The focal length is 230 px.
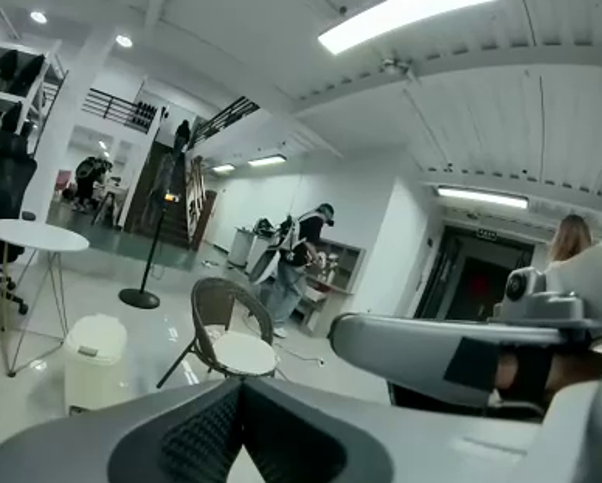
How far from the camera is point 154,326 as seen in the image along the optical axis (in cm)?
154.9

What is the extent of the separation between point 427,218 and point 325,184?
6.527 ft

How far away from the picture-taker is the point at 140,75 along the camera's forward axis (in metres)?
5.662

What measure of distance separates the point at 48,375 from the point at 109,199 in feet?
11.456

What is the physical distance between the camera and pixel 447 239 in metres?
5.176

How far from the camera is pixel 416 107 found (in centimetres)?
242.7

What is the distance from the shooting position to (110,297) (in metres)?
1.622

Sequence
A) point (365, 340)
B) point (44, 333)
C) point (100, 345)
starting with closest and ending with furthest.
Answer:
point (365, 340) → point (100, 345) → point (44, 333)

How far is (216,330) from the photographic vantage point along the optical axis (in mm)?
1160

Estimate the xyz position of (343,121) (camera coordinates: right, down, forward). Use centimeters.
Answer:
(63.9, -166.2, 318.8)

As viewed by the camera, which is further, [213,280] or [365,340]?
[213,280]

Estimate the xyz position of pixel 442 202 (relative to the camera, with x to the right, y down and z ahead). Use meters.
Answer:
(2.886, -0.800, 4.612)

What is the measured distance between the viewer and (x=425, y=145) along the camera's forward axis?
10.056 feet

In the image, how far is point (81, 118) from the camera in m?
4.618

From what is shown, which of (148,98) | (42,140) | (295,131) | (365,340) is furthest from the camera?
(148,98)

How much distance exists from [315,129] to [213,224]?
13.278ft

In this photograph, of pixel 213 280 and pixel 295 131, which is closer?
pixel 213 280

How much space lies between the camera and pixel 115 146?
5605 millimetres

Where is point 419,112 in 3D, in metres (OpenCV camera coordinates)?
(1.389, -1.449, 2.488)

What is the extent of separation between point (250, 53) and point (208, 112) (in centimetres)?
659.4

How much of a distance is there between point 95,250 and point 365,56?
3325mm

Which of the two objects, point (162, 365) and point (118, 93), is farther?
point (118, 93)

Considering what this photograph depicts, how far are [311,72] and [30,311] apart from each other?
340.9 cm
